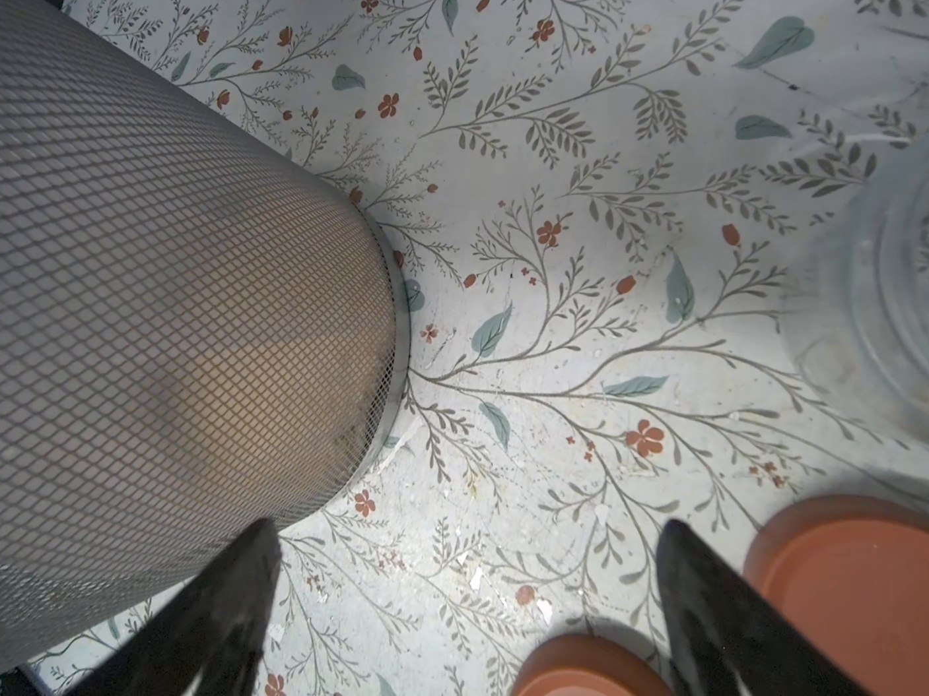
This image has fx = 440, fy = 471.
* **the terracotta lid @ (x=889, y=595) lateral side vs the fingertips:** Right
* **in-hand camera vertical offset from the tool axis to the terracotta lid @ (x=889, y=595):** Down: 6.7 cm
* **the terracotta lid @ (x=889, y=595) along-axis distance ahead of gripper:** 3.2 cm
